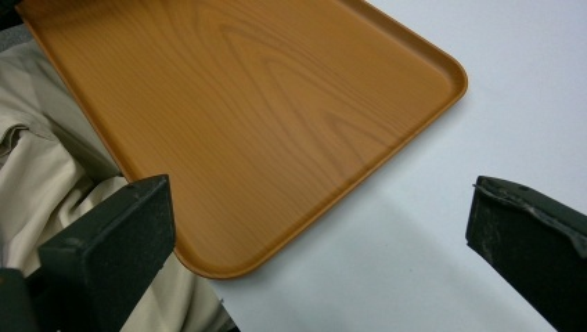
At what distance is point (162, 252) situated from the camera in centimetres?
8.3

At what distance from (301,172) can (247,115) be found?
6.5 cm

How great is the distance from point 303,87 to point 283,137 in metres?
0.053

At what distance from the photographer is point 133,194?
0.076 metres

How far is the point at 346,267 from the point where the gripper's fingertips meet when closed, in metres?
0.092

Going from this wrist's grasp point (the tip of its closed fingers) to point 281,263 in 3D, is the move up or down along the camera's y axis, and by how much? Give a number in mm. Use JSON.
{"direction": "down", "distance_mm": 53}

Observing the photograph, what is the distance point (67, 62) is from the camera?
264 mm

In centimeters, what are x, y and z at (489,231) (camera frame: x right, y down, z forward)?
(5.5, 1.8, 8.3)

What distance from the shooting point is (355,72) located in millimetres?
261

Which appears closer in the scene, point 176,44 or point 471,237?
point 471,237

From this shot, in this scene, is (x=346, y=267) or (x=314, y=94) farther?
(x=314, y=94)

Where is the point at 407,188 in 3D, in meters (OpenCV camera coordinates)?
(0.080, 0.016, 0.210)

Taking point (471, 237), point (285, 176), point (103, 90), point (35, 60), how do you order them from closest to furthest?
point (471, 237) < point (285, 176) < point (103, 90) < point (35, 60)

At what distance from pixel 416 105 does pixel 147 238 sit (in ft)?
0.745

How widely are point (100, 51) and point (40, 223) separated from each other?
15.7cm

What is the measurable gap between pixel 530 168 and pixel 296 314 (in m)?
0.198

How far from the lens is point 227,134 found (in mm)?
226

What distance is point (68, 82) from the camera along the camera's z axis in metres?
0.248

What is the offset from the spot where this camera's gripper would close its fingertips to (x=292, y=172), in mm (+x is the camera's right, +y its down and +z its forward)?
(-9, -2, 99)

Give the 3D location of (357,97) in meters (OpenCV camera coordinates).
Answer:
(0.053, -0.056, 0.247)

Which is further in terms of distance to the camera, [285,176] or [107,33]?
[107,33]

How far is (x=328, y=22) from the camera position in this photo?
0.970ft

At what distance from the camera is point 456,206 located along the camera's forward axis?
20.3 centimetres

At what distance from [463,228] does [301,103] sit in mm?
147

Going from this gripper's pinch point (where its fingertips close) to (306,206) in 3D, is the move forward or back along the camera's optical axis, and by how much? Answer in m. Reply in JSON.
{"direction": "forward", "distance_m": 0.087}

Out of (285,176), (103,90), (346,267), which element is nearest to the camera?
(346,267)

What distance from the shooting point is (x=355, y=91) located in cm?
25.0
